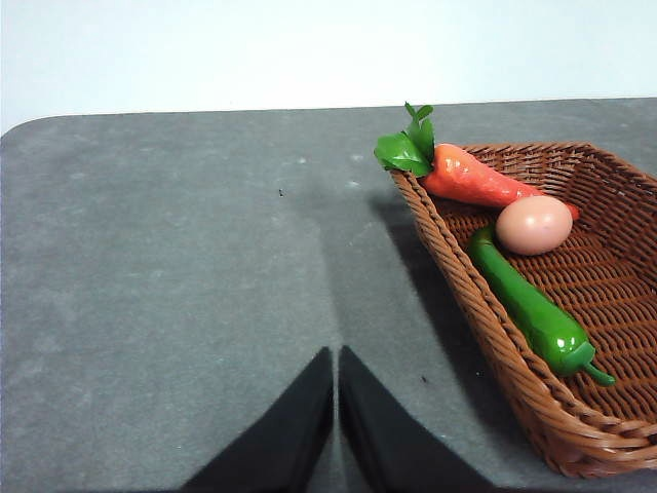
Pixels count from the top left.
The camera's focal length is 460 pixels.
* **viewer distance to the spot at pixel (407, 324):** 321 millimeters
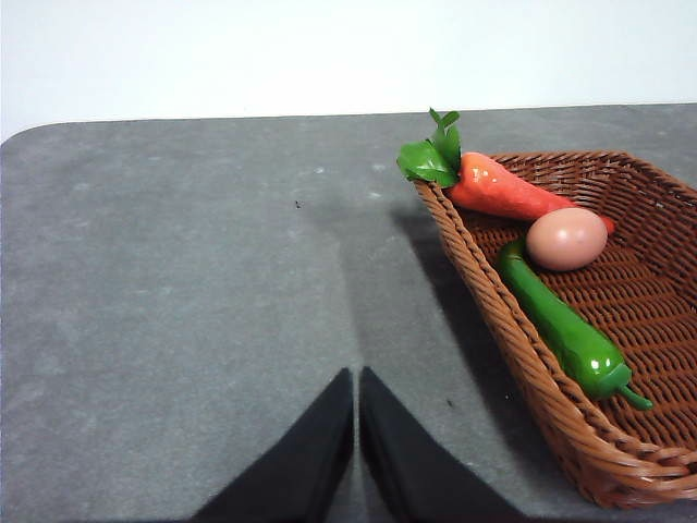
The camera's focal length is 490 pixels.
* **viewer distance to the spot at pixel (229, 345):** 318 millimeters
